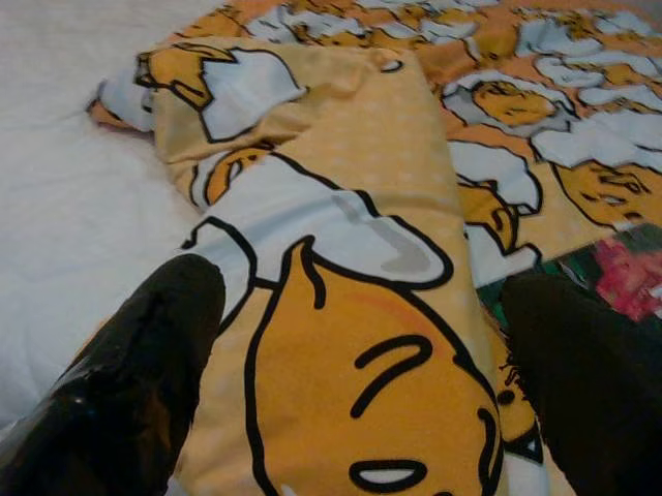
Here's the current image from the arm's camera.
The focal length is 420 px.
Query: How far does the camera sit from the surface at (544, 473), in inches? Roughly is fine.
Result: 8 in
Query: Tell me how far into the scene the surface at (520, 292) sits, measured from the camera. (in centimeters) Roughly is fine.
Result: 10 cm
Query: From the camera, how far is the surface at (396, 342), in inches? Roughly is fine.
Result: 8 in
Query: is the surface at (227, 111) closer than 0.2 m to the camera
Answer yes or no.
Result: No
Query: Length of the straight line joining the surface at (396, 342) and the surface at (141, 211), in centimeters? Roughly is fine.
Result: 25 cm
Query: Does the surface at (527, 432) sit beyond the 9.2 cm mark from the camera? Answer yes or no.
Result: Yes
